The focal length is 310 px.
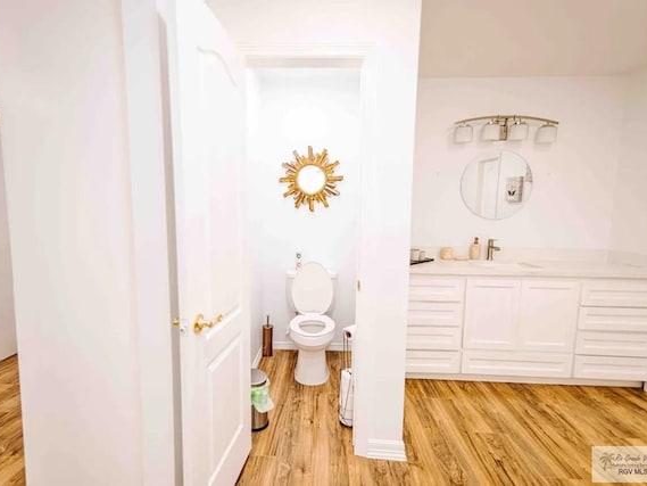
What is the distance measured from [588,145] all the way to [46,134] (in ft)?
12.4

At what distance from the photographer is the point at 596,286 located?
94.5 inches

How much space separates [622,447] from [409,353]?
4.11 ft

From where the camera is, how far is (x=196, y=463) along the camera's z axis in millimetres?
1110

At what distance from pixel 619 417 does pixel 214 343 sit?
2660mm

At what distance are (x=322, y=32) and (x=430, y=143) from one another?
1.64 meters

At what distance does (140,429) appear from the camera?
1.25 meters

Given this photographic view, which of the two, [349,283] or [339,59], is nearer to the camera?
[339,59]

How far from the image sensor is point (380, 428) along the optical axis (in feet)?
5.60

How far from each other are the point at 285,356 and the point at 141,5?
2.66 m

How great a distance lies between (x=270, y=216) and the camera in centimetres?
301

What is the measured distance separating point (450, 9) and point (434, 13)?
85mm

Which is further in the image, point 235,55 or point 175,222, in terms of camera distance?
point 235,55

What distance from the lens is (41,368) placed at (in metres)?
1.22

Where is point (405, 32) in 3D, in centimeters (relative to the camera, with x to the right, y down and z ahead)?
(40, -102, 152)

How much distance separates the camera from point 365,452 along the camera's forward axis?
1700 mm

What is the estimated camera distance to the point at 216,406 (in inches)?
49.8

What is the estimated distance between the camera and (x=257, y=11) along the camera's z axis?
4.99ft

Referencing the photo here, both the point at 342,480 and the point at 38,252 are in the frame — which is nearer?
the point at 38,252

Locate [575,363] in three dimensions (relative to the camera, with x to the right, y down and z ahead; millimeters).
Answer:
(1944, 931, 2466)

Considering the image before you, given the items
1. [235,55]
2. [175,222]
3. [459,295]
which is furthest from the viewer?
[459,295]

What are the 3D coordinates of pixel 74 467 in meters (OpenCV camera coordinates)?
(-1.05, 0.94, 1.27)

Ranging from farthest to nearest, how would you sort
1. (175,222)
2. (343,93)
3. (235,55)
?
(343,93)
(235,55)
(175,222)
